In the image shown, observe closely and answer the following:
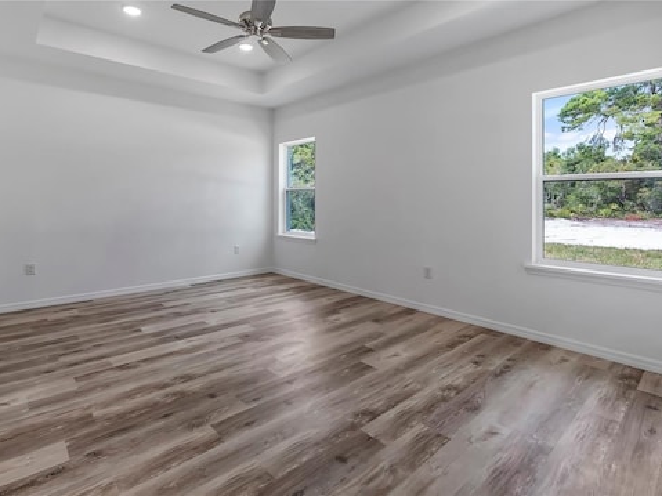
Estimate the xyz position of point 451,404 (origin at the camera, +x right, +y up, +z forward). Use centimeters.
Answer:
(71, -93, 238)

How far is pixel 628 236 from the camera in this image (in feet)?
10.3

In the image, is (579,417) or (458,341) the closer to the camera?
(579,417)

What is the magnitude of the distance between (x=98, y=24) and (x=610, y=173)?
193 inches

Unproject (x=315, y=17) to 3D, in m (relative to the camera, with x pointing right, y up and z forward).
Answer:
(-0.16, 2.29, 3.85)

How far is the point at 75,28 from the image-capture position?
3.81 meters

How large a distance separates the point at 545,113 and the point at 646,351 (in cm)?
203

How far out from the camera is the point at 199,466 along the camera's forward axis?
1.72 meters

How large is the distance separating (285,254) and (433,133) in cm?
308

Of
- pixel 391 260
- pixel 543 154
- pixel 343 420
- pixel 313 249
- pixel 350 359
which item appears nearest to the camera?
pixel 343 420

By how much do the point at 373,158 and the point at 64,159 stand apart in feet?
11.9

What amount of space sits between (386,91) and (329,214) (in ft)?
5.68

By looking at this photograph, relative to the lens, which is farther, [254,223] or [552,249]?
[254,223]

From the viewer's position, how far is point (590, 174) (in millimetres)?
3276

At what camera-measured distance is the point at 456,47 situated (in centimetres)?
391

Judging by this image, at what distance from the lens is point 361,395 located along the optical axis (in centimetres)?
243

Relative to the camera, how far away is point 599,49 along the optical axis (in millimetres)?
3109

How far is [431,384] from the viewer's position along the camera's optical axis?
261 centimetres

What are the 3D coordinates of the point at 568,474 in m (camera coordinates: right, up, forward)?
(1.06, -1.01, 1.82)

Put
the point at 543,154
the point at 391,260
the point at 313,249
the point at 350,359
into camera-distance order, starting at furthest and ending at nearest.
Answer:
the point at 313,249, the point at 391,260, the point at 543,154, the point at 350,359

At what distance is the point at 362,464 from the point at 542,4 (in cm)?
347

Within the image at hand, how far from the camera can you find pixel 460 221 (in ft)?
13.1

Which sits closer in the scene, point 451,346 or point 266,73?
point 451,346
